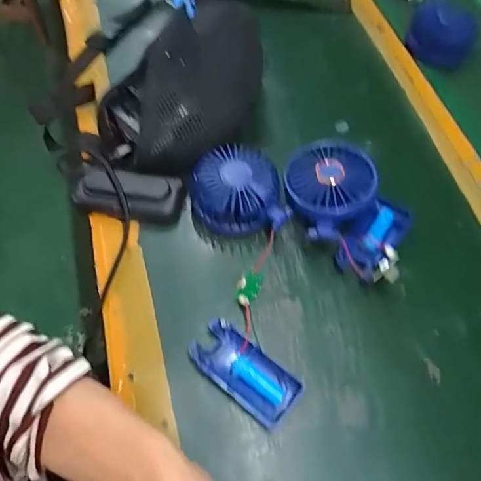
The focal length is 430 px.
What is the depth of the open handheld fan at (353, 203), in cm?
41.7
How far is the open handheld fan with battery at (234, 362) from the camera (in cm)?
38.4
